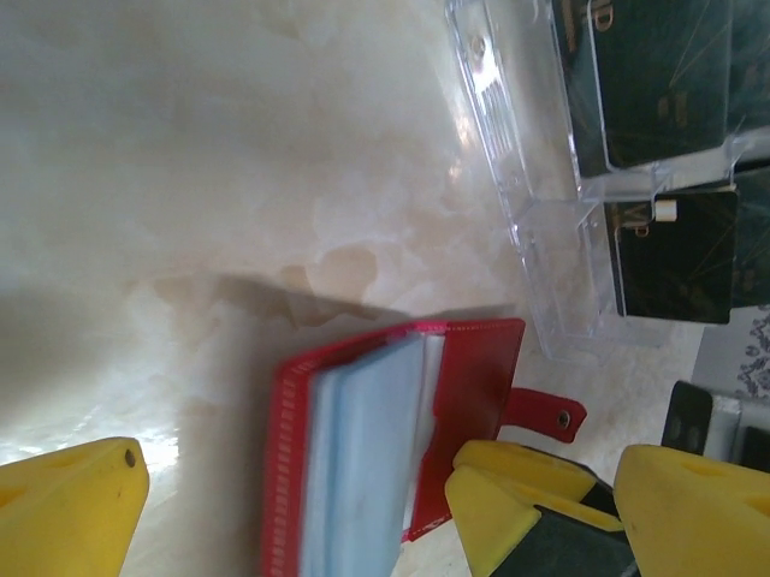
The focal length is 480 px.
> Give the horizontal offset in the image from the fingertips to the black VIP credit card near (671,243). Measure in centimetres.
The off-center distance of the black VIP credit card near (671,243) from the gripper centerline is 14.2 centimetres to the right.
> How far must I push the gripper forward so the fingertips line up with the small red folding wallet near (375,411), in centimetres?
The fingertips would draw even with the small red folding wallet near (375,411) after a forward move of 5.1 centimetres.
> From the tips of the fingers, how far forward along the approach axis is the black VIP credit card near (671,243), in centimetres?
In the gripper's forward direction, the gap from the tips to the black VIP credit card near (671,243) measures 14.9 centimetres.
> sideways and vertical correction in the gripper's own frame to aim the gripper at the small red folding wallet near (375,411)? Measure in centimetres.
Aligning the claw with the small red folding wallet near (375,411) in the gripper frame takes 0.2 centimetres to the left and 3.0 centimetres down.
